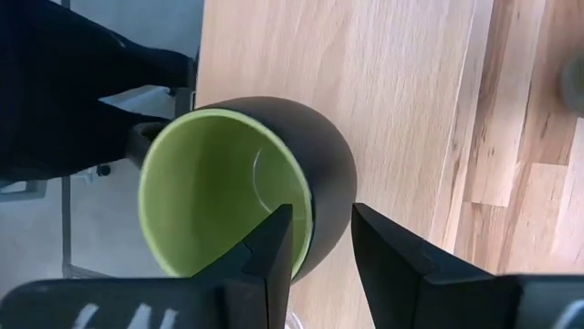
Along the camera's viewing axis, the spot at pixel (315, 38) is 21.6 centimetres out.
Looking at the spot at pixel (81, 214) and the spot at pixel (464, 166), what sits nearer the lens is the spot at pixel (464, 166).
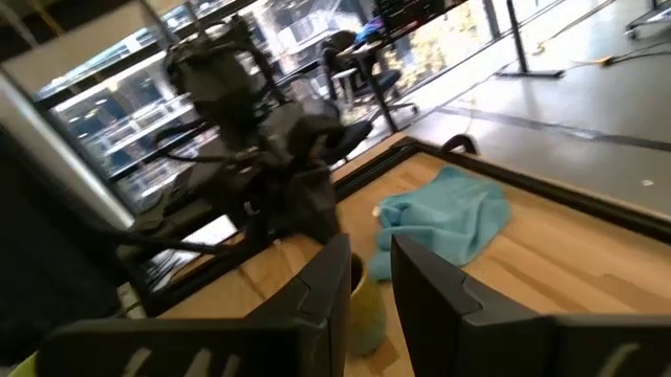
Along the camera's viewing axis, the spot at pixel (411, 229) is 54.7 centimetres out.
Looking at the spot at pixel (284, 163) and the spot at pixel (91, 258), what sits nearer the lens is the spot at pixel (284, 163).
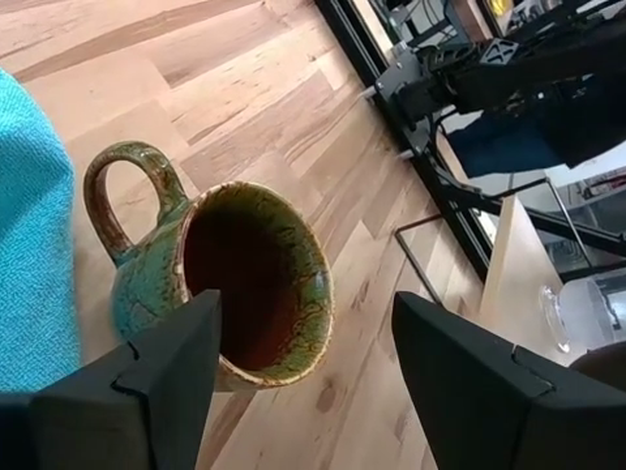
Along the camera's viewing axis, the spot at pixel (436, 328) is 8.5 centimetres out.
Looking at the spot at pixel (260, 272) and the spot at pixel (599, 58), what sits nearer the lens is the spot at pixel (260, 272).
